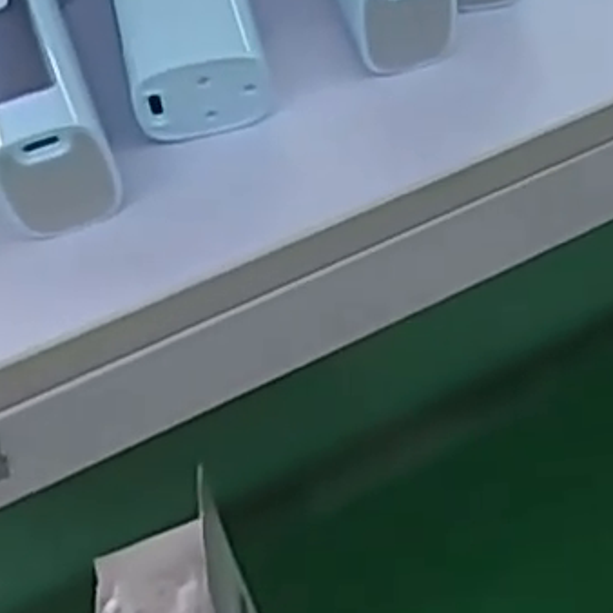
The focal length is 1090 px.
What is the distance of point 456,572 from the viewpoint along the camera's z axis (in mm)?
754

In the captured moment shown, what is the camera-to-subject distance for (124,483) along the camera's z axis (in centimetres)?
84.6

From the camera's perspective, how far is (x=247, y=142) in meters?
0.33

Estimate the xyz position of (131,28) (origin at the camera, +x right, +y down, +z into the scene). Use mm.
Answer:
(-54, -87, 344)

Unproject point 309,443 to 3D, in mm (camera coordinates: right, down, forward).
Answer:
(3, 98, 793)

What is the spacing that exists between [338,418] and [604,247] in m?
0.23

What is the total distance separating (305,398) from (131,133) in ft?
1.61

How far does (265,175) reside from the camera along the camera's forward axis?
0.33m

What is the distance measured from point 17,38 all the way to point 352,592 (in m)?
0.54

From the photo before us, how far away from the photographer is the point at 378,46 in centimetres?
32.3

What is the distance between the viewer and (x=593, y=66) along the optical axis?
0.35m

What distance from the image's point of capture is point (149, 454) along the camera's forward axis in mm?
832

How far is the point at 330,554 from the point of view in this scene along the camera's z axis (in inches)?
30.37

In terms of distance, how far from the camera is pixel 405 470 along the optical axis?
30.82 inches

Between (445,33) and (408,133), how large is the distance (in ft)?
0.11

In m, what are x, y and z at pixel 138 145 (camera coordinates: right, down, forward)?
(-0.049, -0.048, 0.327)
